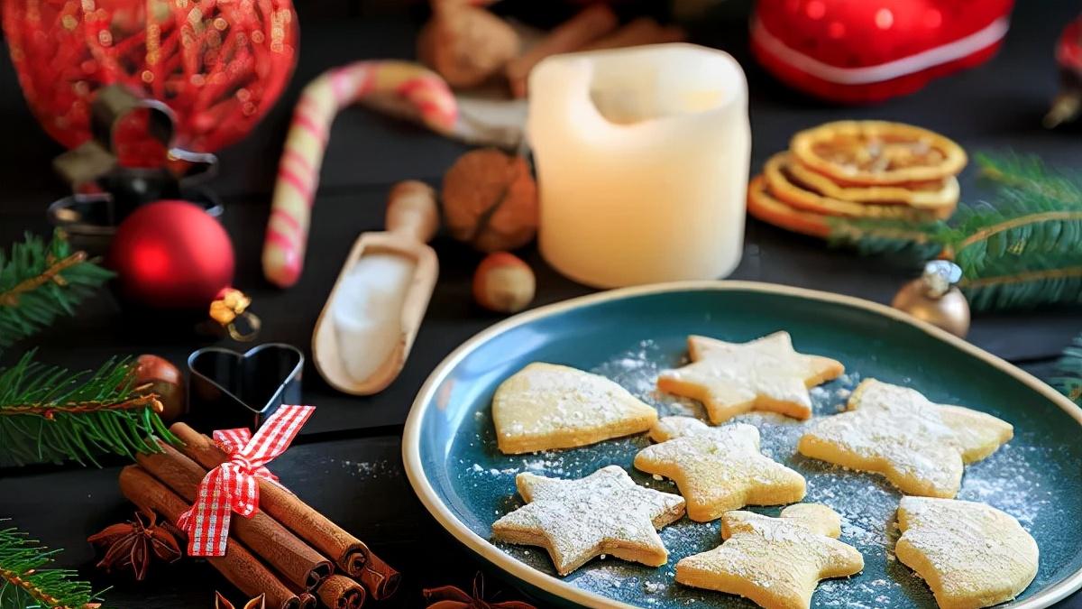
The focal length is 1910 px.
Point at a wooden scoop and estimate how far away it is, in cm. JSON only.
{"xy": [416, 297], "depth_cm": 59.0}
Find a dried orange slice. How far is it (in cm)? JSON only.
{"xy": [834, 205], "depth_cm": 65.0}
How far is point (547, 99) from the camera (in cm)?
61.3
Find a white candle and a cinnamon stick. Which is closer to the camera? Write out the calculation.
White candle: at (639, 163), depth ≈ 60.4 cm
Cinnamon stick: at (301, 521), depth ≈ 49.2 cm
Compare the depths: 49.2 < 60.4
Answer: cinnamon stick
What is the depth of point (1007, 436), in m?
0.536
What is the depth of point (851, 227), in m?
0.641
